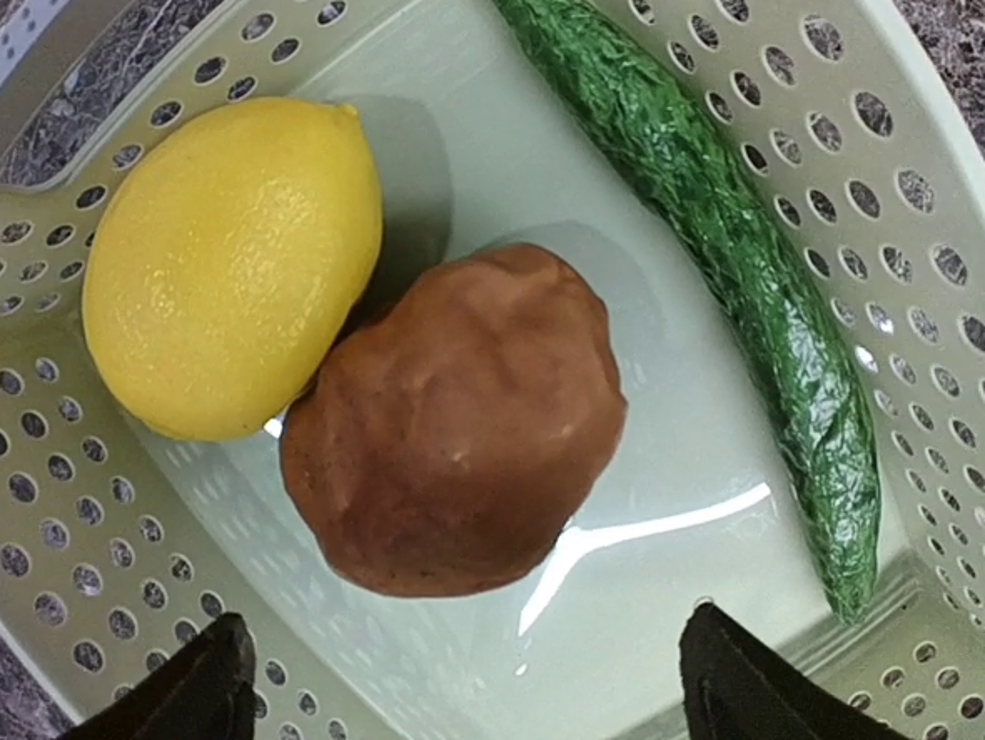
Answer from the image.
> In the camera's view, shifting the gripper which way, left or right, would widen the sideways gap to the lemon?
Right.
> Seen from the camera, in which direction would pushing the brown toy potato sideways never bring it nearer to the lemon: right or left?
Right.
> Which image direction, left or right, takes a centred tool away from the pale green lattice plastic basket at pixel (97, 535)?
Right.
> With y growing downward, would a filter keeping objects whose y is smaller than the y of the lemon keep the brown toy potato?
No.
